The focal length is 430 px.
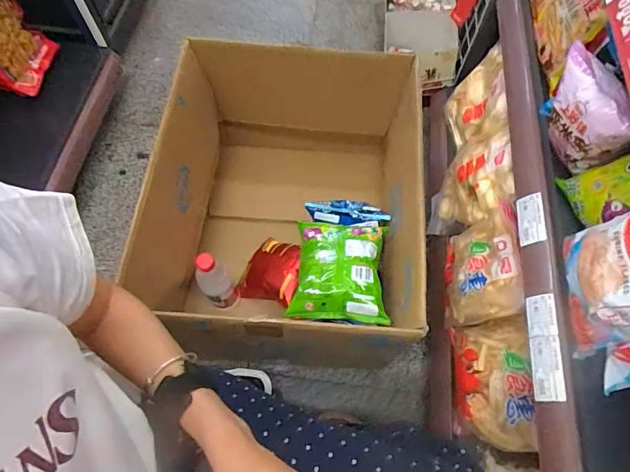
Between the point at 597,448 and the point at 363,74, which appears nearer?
the point at 597,448

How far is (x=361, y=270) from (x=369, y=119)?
0.473 metres

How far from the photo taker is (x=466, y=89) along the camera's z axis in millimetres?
932

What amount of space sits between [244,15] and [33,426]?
1486 millimetres

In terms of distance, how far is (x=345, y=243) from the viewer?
0.706 meters

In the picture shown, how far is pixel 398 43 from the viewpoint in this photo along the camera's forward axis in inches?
46.89

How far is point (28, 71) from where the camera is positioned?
103.1cm

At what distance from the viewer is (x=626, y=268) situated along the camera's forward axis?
441 mm

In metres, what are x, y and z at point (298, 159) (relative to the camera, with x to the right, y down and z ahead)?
(-0.046, -0.207, 1.152)

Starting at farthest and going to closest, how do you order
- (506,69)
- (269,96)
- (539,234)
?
(269,96) > (506,69) > (539,234)

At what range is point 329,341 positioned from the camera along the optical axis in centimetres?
66.1

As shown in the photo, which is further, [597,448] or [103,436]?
[597,448]

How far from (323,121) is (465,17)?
40.7 cm

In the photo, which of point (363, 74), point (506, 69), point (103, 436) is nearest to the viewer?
point (103, 436)

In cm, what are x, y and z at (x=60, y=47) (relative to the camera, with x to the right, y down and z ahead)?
(-66.2, -48.9, 110.6)

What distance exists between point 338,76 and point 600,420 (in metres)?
0.752

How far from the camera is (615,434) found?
0.487 m

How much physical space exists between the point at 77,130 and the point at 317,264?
2.902 feet

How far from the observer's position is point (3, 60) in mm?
980

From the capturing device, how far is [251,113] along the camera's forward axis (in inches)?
40.77

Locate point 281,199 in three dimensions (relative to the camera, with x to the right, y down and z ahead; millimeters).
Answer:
(-92, -99, 1167)

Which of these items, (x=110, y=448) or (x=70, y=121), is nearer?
(x=110, y=448)

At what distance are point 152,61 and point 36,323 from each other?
1.312 m
